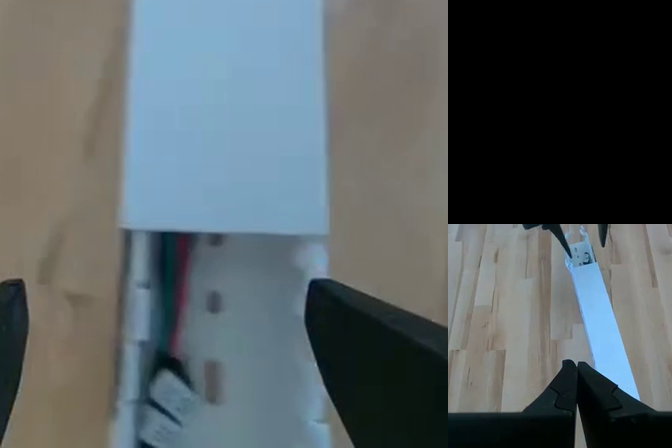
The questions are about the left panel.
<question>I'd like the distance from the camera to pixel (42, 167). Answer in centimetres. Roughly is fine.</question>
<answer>Its depth is about 18 centimetres.</answer>
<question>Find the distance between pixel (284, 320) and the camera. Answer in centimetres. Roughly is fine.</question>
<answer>Approximately 18 centimetres.</answer>
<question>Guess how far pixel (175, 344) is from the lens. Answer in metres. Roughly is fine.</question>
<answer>Its depth is about 0.17 metres.</answer>
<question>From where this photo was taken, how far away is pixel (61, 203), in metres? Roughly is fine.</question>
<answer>The depth is 0.18 metres.</answer>
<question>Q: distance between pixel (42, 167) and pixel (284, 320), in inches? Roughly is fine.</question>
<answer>4 inches</answer>
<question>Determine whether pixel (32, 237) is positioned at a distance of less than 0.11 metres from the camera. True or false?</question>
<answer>false</answer>
